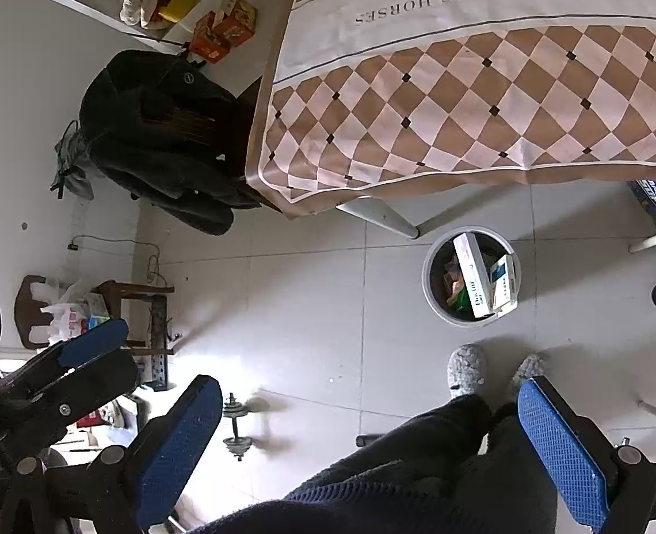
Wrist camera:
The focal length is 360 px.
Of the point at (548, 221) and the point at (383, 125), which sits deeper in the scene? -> The point at (548, 221).
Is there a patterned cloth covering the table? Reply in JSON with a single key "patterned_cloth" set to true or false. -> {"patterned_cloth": true}
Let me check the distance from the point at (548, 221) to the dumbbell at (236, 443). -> 153.3 centimeters.
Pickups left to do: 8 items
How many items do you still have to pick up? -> I still have 8 items to pick up.
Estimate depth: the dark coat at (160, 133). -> 92.5 centimeters.
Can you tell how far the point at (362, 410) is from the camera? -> 121.1 centimeters.
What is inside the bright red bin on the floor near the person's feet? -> The bin is white rather than red, and it holds white boxes along with some other rubbish.
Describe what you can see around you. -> I see a room with a light tiled floor and a table covered by a brown and pale diamond-patterned cloth, with a dark coat draped beside it. A bin with boxes in it stands near a person's feet, and a dumbbell rests on the floor. Blue gripper pads show at the lower edge of the view, and a wooden chair with bags on it is off to the left.
